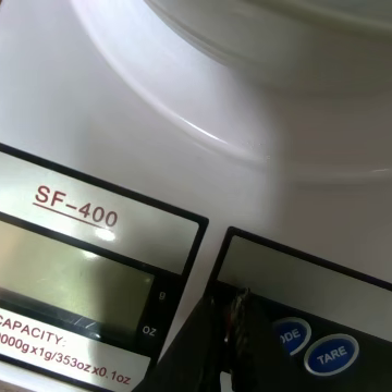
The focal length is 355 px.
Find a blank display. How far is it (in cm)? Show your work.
Position in the image: (54, 262)
Opposite edges: (42, 302), (61, 243)
Span in the image = sqrt((61 - 42)^2 + (302 - 243)^2) = 62 px
True span ≈ 1.7 cm
Depth = focal length * true span / span in the image = 355 * 1.7 / 62 = 9.7 cm
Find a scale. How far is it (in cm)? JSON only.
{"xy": [22, 131], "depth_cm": 9.2}
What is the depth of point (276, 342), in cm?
7.1
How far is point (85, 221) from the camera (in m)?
0.09
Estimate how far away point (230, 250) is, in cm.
9.6
